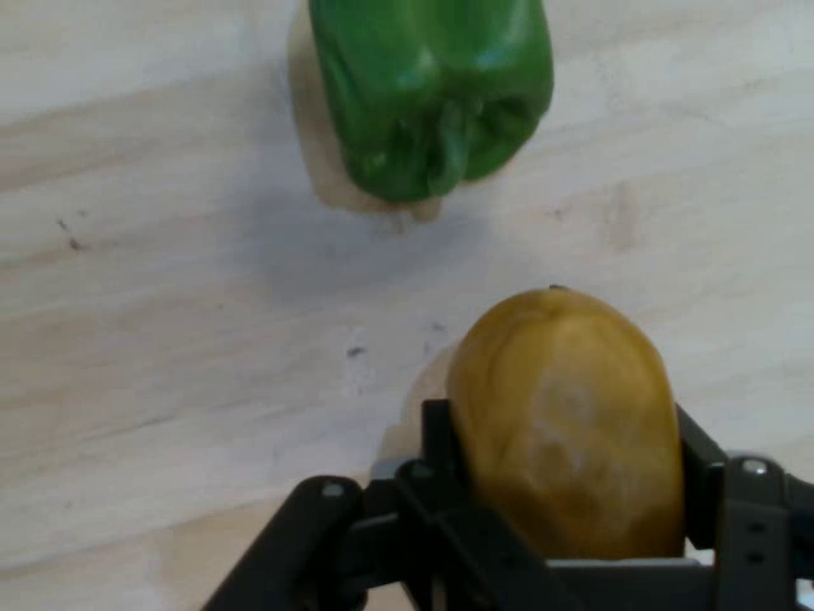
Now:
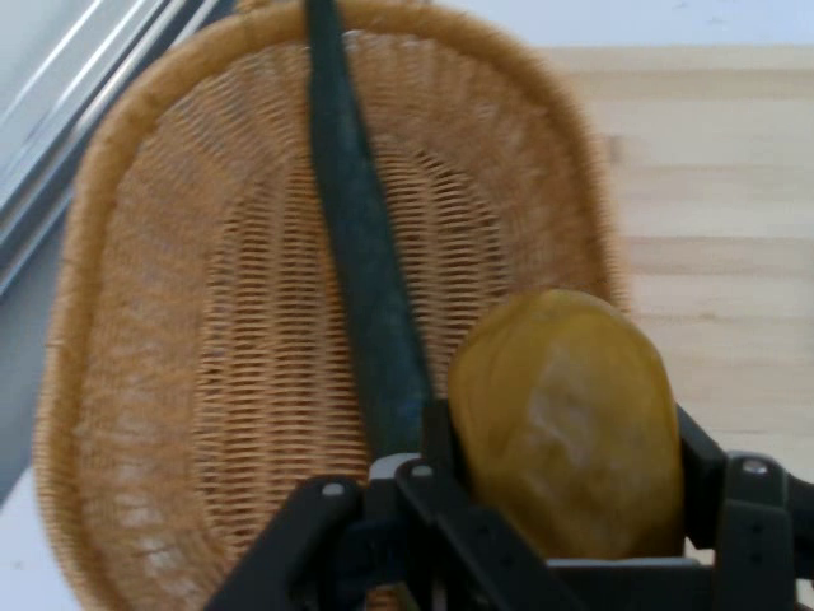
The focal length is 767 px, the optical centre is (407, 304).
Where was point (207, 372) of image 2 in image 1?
out of view
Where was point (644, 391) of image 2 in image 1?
moved
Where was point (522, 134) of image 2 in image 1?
out of view
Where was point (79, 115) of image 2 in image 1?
out of view
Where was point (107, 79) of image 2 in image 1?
out of view
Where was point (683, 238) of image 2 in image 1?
[16, 126]
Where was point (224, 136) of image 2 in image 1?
out of view
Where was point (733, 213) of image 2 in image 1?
[91, 64]
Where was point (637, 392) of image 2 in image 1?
moved
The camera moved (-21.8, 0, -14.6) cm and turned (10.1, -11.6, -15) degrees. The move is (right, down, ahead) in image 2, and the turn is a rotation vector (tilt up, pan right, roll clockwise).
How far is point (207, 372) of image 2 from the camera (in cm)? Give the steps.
In image 1: out of view, so can't triangulate
Depth: about 40.1 cm
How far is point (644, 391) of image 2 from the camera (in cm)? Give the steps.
In image 1: it moved, so can't triangulate
Depth: about 14.9 cm
